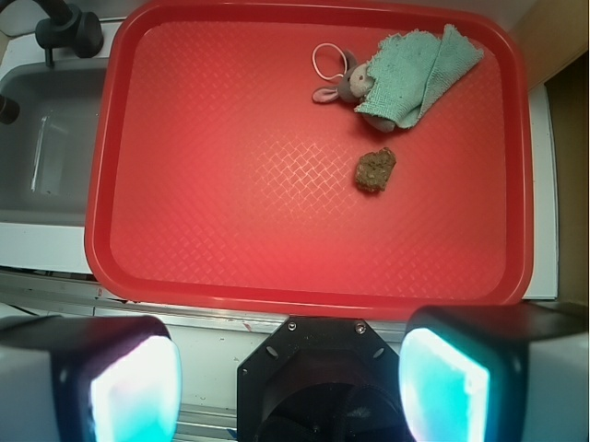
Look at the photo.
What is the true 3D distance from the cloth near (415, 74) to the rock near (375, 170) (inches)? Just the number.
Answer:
3.7
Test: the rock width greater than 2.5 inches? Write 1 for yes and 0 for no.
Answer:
0
